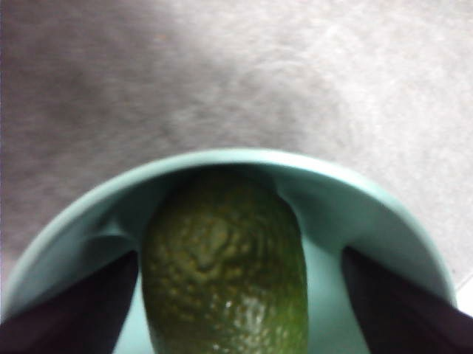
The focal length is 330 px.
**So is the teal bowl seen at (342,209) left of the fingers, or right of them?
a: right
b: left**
a

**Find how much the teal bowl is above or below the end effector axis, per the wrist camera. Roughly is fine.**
up by 2 centimeters

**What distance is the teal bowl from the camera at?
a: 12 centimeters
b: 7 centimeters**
a

